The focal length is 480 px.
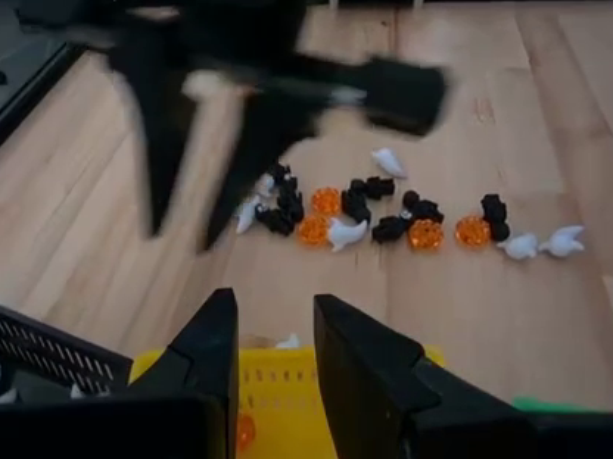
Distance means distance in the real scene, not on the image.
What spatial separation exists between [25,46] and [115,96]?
269.6 centimetres

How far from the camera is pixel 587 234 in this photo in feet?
1.182

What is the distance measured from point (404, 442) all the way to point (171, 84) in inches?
6.70

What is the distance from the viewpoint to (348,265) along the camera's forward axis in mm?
345

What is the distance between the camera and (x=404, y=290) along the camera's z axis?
329mm

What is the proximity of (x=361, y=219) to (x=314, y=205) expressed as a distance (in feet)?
0.134

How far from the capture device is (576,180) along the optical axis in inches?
15.74

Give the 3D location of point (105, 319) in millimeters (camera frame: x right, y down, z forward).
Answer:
(-138, 62, 315)

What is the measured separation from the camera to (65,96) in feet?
1.714

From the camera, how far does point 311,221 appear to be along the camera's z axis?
368 mm

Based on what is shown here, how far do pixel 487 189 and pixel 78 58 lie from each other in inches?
20.02

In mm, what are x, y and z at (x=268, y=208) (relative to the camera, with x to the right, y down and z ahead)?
(-30, -17, 376)

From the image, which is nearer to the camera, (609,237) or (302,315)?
(302,315)

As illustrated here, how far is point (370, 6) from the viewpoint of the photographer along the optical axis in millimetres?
639

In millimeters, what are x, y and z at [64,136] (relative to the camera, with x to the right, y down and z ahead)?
(-250, -97, 469)

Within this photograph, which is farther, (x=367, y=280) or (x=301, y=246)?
(x=301, y=246)

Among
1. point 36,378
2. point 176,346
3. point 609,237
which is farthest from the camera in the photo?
point 609,237

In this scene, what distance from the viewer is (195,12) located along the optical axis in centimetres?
18.9

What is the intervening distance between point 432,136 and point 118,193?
0.285 meters

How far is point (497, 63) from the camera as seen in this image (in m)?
0.526

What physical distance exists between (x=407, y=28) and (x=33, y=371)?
0.540 m

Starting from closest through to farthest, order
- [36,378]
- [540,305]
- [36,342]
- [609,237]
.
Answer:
[36,342], [36,378], [540,305], [609,237]

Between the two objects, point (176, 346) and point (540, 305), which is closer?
point (176, 346)
